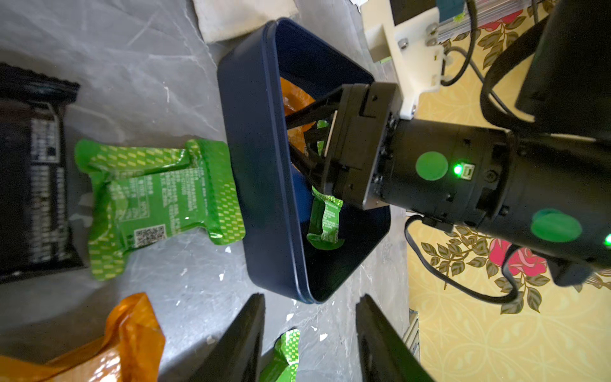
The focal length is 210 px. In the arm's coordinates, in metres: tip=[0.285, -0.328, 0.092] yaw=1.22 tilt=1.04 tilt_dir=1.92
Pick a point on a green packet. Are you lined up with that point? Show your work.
Green packet: pixel (162, 191)
Going straight down, the gripper lands at: (207, 273)
Error right in the image ≈ -0.035 m
Error up in the image ≈ 0.050 m
Image right, in the arm's axes = (cos(yaw), sin(yaw)) = (cos(1.22), sin(1.22)) = (0.344, 0.939)
Image up, in the arm's axes = (-sin(yaw), cos(yaw)) = (-0.939, 0.344)
Move = error right × image right + error up × image up = -0.035 × (0.344, 0.939) + 0.050 × (-0.939, 0.344) = (-0.059, -0.016) m
New position = tip + move = (0.285, -0.328) + (-0.059, -0.016) = (0.226, -0.344) m
Length of the move = √((-0.059)² + (-0.016)²) = 0.061 m
Lined up (within 0.02 m)? 0.061 ≥ 0.02, so no
